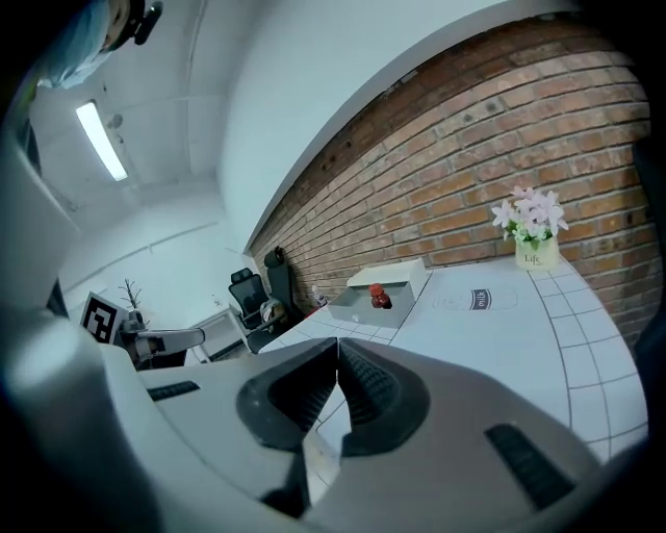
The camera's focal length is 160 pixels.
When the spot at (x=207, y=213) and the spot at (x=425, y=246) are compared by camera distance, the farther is the spot at (x=207, y=213).
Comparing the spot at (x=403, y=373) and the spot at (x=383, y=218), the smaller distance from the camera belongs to the spot at (x=403, y=373).
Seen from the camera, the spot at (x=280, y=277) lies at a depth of 146 centimeters.
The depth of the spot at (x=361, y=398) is 8 centimeters.
